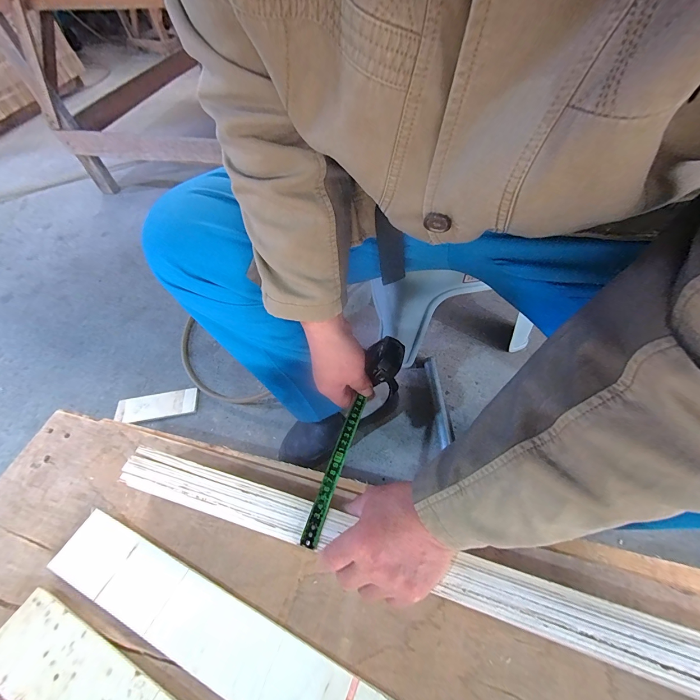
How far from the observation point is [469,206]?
0.204 m

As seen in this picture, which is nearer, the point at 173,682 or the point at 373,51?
the point at 373,51

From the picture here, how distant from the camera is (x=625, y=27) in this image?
0.382 ft

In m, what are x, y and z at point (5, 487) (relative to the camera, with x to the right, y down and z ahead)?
(-0.503, 0.201, 0.464)

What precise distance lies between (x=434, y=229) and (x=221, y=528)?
444mm

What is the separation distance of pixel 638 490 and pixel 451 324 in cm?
63.2

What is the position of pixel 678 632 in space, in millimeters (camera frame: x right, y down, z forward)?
(296, 254, 286)

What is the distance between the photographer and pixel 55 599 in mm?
378

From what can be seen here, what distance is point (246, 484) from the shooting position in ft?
1.264

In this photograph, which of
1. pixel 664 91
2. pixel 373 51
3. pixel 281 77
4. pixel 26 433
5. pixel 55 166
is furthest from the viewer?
pixel 55 166

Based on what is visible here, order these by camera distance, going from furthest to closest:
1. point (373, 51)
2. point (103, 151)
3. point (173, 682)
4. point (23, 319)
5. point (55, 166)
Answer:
1. point (55, 166)
2. point (103, 151)
3. point (23, 319)
4. point (173, 682)
5. point (373, 51)

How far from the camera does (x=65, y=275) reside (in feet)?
3.340

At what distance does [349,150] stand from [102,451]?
21.63 inches

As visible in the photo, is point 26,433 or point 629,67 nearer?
point 629,67

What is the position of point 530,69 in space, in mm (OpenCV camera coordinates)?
(86, -133, 151)

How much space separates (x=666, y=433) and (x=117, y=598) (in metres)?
0.546

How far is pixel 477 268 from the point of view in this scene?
1.241 ft

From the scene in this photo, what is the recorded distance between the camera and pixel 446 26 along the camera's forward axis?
0.155m

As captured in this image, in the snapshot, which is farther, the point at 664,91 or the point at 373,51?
the point at 373,51

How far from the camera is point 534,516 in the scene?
9.40 inches

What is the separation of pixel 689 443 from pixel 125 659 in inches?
21.10

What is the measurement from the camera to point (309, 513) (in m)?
0.357

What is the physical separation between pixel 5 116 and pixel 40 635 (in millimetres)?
2455
